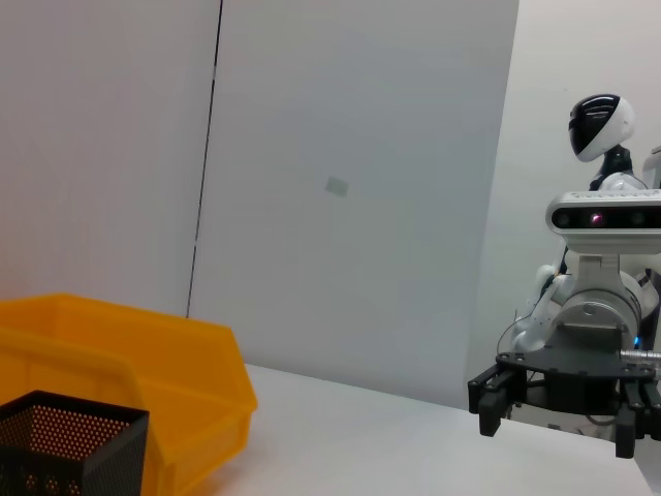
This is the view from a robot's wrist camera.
Pixel (566, 436) and pixel (63, 295): which one is nearer to the camera? Return JSON.
Answer: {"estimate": "pixel (63, 295)"}
how far is pixel (63, 295) from pixel (413, 261) in real life
(in inches) Return JSON.
Answer: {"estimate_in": 17.0}
Say which is nearer to the lens: pixel (187, 49) or the can at (156, 383). Return JSON.
Answer: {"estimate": "can at (156, 383)"}
Q: distance between the can at (156, 383) and pixel (187, 49) (inches)? Return JSON.
Answer: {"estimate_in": 18.0}
Find the depth of pixel (172, 19). (in inches) Return JSON.
Answer: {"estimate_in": 30.3}
How far does the camera sit from pixel (413, 261) (inches)? Return JSON.
Answer: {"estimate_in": 32.5}
What's the camera depth reading for pixel (425, 26) (inches)? Return JSON.
Answer: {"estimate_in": 31.9}
